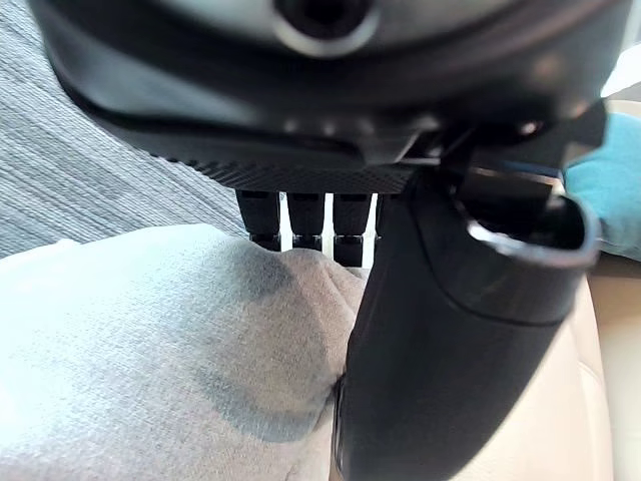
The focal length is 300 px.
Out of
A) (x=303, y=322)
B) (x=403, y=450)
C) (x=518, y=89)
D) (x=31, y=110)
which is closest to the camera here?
(x=518, y=89)

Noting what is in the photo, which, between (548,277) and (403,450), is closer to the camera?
(548,277)

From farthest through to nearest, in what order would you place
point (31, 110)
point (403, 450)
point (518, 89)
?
1. point (31, 110)
2. point (403, 450)
3. point (518, 89)

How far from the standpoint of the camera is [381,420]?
0.232 ft

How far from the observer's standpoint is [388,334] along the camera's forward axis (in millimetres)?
64

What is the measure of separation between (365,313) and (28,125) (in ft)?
1.711

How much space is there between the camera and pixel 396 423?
2.67 inches

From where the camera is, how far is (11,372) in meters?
0.063

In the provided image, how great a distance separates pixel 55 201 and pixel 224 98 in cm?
46.5

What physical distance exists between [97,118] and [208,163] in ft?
0.066

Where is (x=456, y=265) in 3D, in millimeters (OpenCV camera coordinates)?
(21, 1, 51)

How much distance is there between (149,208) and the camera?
438 mm

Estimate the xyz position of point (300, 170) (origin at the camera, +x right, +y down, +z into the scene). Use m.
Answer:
(-0.008, -0.021, 0.073)

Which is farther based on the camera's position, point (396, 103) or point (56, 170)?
point (56, 170)

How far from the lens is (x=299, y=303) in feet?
0.304

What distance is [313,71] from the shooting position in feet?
0.140

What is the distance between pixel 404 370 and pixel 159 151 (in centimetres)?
6.7

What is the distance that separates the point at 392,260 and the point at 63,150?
0.508 m

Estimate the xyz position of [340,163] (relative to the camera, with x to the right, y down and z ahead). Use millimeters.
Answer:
(1, -19, 61)

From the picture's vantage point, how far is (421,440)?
2.61 inches

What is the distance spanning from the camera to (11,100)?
35.9cm

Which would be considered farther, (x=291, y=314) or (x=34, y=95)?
(x=34, y=95)

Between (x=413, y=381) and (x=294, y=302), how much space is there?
0.140 ft
